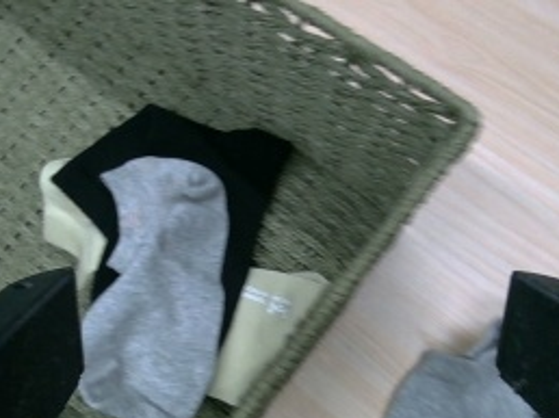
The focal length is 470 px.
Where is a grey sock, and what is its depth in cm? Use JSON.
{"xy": [152, 319], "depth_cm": 23.8}
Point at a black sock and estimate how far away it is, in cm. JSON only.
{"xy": [243, 154], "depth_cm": 28.6}
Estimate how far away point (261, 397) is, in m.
0.159
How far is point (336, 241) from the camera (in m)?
0.284
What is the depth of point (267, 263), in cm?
28.4
